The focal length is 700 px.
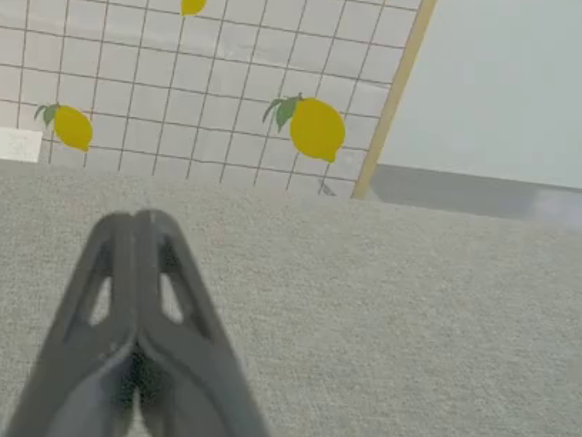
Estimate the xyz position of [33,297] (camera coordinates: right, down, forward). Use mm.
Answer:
(-114, 36, 297)

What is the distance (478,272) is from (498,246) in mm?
51

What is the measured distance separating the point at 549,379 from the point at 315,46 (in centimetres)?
64.7

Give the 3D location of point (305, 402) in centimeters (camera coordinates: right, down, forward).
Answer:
(0.5, 7.3, 29.5)

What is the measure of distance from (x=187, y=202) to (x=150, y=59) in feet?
1.682

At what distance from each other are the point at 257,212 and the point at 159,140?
548 mm

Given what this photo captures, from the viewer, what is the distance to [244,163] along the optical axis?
0.992 metres

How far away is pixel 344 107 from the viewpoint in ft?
3.233

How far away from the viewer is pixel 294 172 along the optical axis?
1014 mm

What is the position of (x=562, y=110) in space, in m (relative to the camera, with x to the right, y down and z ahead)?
(0.431, -0.181, 1.274)

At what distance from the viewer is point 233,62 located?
0.911 meters

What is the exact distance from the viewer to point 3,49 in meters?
0.824

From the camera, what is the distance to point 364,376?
12.59 inches

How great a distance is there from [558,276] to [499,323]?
9.0cm

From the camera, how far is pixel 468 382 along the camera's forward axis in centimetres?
33.9

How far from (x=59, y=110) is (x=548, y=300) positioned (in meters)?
0.665

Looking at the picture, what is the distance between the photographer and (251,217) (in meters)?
0.423

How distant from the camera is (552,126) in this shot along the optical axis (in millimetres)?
1289
